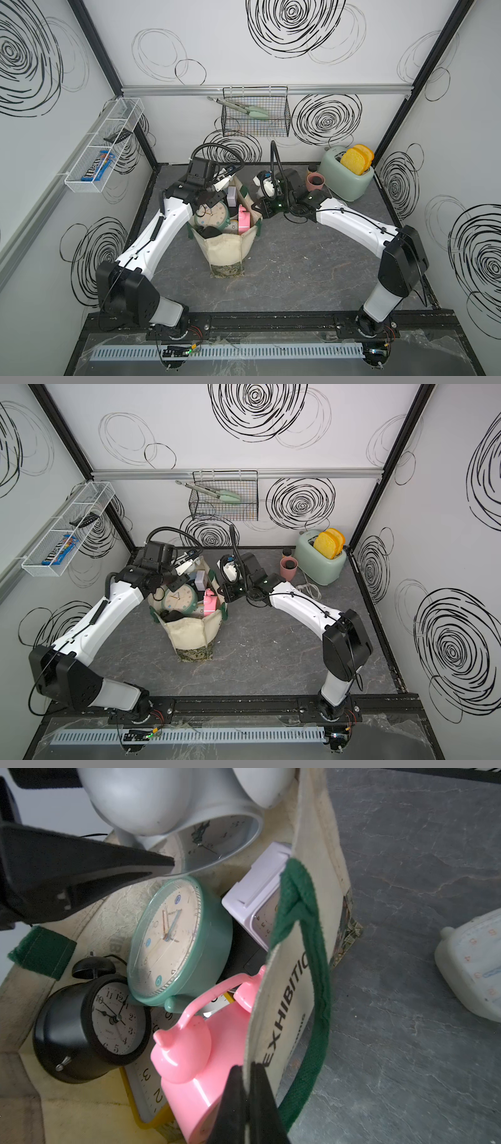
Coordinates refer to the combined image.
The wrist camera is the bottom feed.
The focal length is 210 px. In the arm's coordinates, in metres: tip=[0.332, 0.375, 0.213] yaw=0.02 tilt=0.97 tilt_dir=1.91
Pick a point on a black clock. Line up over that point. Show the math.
Black clock: at (91, 1025)
Where the gripper would land: (313, 1066)
Gap right in the picture ≈ -0.153 m
Gap up in the picture ≈ 0.029 m
Picture right, in the arm's axes = (cos(yaw), sin(yaw)) = (cos(0.02), sin(0.02)) = (1.000, 0.020)
Picture up, in the arm's axes = (-sin(yaw), cos(yaw)) = (-0.020, 1.000)
Move = gap right * picture right + gap up * picture up = -0.153 * (1.000, 0.020) + 0.029 * (-0.020, 1.000) = (-0.154, 0.026) m
Goal = tip + move = (0.332, 0.375) + (-0.154, 0.026) = (0.178, 0.401) m
Length of the move = sqrt((-0.154)^2 + 0.026^2) = 0.156 m
Already lined up (within 0.02 m)? 0.156 >= 0.02, so no
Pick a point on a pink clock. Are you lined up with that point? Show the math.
Pink clock: at (199, 1061)
Where the gripper would land: (313, 1066)
Gap right in the picture ≈ -0.035 m
Gap up in the picture ≈ 0.005 m
Picture right, in the arm's axes = (cos(yaw), sin(yaw)) = (cos(0.02), sin(0.02)) = (1.000, 0.020)
Picture up, in the arm's axes = (-sin(yaw), cos(yaw)) = (-0.020, 1.000)
Move = gap right * picture right + gap up * picture up = -0.035 * (1.000, 0.020) + 0.005 * (-0.020, 1.000) = (-0.035, 0.004) m
Goal = tip + move = (0.332, 0.375) + (-0.035, 0.004) = (0.297, 0.379) m
Length of the move = sqrt((-0.035)^2 + 0.004^2) = 0.035 m
Lined up (within 0.02 m)? 0.035 >= 0.02, so no
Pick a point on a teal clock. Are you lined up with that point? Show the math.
Teal clock: at (175, 937)
Where the gripper would land: (313, 1066)
Gap right in the picture ≈ -0.087 m
Gap up in the picture ≈ 0.102 m
Picture right, in the arm's axes = (cos(yaw), sin(yaw)) = (cos(0.02), sin(0.02)) = (1.000, 0.020)
Picture up, in the arm's axes = (-sin(yaw), cos(yaw)) = (-0.020, 1.000)
Move = gap right * picture right + gap up * picture up = -0.087 * (1.000, 0.020) + 0.102 * (-0.020, 1.000) = (-0.089, 0.100) m
Goal = tip + move = (0.332, 0.375) + (-0.089, 0.100) = (0.243, 0.475) m
Length of the move = sqrt((-0.089)^2 + 0.100^2) = 0.134 m
Lined up (within 0.02 m)? 0.134 >= 0.02, so no
